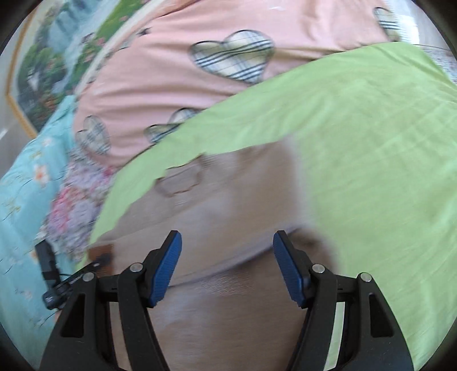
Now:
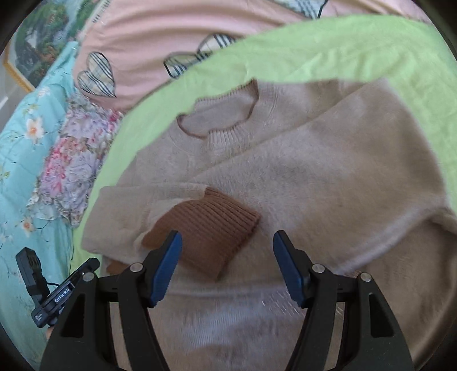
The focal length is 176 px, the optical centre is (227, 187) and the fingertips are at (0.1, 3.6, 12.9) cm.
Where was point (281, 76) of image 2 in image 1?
[222, 145]
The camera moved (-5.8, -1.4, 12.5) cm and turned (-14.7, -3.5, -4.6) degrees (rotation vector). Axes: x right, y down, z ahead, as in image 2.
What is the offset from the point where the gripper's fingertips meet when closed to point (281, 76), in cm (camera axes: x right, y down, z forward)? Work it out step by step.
Match in image 1: (222, 145)
Lens distortion: too large to triangulate
Depth by eye ≈ 21.8 cm
Right of the camera ≈ 8.2 cm
Down from the camera ≈ -16.9 cm
From the fingertips = (right, down, depth) − fingertips = (8.2, -16.9, 21.8) − (0.1, 3.6, 12.9) = (8.1, -20.5, 8.9) cm
If I closed now, would that point be between the fingertips? no
